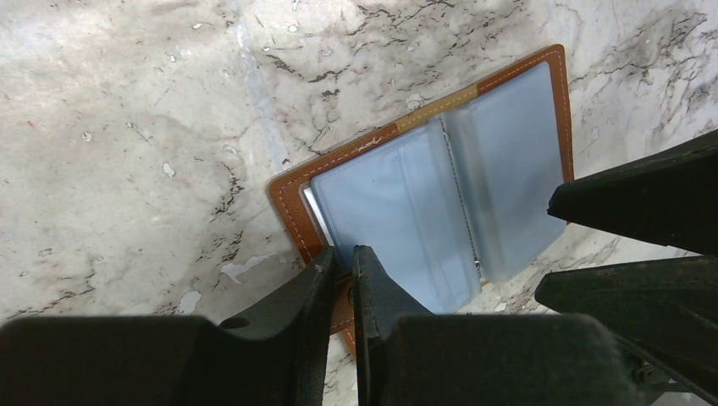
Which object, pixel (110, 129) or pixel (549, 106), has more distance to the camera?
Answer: pixel (549, 106)
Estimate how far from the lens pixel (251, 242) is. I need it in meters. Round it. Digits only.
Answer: 0.14
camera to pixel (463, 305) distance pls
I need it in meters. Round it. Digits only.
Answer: 0.19
